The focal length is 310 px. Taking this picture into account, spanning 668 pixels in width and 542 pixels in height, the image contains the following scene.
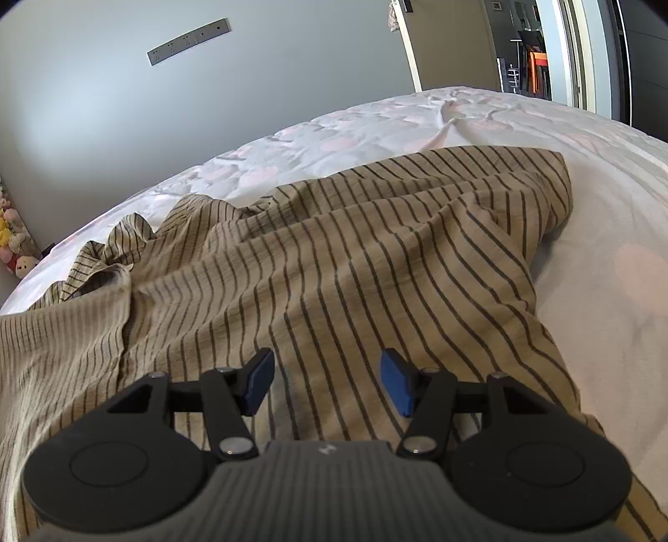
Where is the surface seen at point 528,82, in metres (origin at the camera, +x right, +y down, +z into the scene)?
(2.100, -2.086, 2.270)

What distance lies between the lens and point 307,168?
0.443 metres

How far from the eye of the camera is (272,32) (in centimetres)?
116.6

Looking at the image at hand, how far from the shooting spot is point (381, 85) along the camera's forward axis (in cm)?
135.6

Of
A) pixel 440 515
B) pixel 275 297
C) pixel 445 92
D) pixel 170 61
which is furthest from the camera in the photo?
pixel 170 61

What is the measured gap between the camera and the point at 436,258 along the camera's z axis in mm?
185

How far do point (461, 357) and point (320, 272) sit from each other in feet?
0.347

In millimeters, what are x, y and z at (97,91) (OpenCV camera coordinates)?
(-1209, -988, 1049)

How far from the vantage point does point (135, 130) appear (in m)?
1.244

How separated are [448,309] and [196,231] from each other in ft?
0.901

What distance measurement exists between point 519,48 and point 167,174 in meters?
3.884

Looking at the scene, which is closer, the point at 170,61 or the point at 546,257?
the point at 546,257

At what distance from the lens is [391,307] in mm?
174

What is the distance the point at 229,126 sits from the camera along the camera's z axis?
4.538ft

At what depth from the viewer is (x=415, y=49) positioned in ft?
3.830

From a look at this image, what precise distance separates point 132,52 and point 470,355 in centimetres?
182.8

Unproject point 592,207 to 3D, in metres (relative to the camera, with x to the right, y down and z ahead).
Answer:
(0.239, -0.067, 0.200)

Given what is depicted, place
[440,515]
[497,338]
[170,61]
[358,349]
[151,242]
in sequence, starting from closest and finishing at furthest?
[440,515] < [497,338] < [358,349] < [151,242] < [170,61]

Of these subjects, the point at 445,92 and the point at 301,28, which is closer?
the point at 445,92

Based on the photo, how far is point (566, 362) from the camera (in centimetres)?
12.2

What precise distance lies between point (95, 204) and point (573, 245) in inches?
77.19

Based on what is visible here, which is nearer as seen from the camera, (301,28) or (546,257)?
(546,257)

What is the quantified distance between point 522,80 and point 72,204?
4.176m
